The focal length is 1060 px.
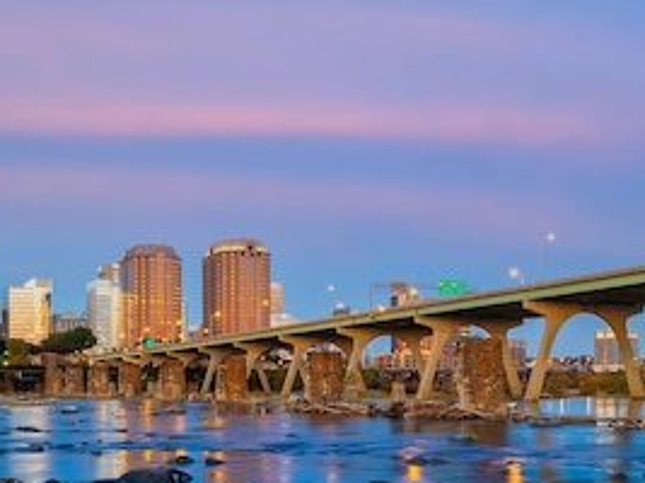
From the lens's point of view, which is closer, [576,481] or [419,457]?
[576,481]

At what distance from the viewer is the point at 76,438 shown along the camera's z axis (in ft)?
226

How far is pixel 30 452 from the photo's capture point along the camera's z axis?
56.0 m

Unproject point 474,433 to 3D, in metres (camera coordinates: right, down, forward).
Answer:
(10.35, 13.05, 70.91)

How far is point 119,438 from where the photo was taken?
225 feet

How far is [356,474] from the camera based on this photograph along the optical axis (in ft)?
144

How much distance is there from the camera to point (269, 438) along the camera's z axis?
68.4m

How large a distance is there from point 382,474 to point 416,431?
32638 mm

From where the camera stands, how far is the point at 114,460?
51.4 meters

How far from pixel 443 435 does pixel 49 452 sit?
1029 inches

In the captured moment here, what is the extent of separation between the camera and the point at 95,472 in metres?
45.3

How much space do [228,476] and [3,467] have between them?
11.5 metres

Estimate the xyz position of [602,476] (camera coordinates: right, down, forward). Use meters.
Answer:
(11.07, 9.31, 40.91)

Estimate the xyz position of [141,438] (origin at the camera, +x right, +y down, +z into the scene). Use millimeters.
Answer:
(-11630, 12708, 68514)

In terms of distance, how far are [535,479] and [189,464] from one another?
1596 cm

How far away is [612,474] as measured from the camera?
41.7 meters

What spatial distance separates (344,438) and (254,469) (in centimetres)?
2284

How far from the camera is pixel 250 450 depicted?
5751 centimetres

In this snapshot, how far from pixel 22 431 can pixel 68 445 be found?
52.0 feet
